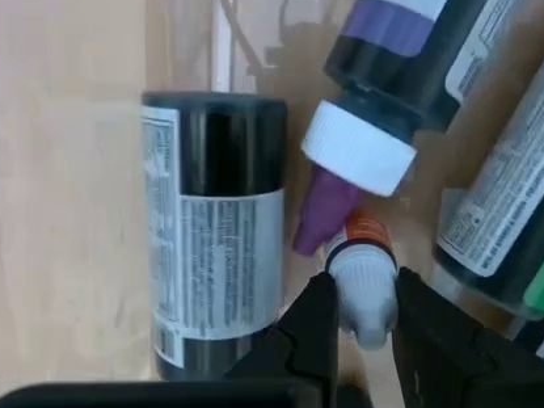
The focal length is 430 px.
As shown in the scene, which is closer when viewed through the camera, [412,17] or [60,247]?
[412,17]

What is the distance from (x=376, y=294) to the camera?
94 millimetres

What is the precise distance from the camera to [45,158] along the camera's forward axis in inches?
5.59

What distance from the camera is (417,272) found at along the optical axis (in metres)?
0.142

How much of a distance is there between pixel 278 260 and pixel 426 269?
0.184 ft

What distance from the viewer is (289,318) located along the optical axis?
0.259 ft

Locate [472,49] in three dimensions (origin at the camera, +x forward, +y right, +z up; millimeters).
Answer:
(91, 45, 35)

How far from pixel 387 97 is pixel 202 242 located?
56mm

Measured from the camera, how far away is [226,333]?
11.5 centimetres

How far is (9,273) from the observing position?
0.506ft

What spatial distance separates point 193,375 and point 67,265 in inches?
2.55

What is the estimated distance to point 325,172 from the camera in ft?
0.365

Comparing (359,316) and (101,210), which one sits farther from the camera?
(101,210)

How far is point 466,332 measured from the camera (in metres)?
0.068

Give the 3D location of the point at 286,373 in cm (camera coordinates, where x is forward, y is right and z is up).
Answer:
(5.9, 0.2, -2.4)

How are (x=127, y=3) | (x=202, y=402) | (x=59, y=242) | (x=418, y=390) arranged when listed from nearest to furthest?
(x=202, y=402)
(x=418, y=390)
(x=127, y=3)
(x=59, y=242)

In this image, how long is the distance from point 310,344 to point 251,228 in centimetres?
4.6

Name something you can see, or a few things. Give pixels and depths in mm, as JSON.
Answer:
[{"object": "small orange-necked bottle", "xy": [363, 276], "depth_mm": 98}]
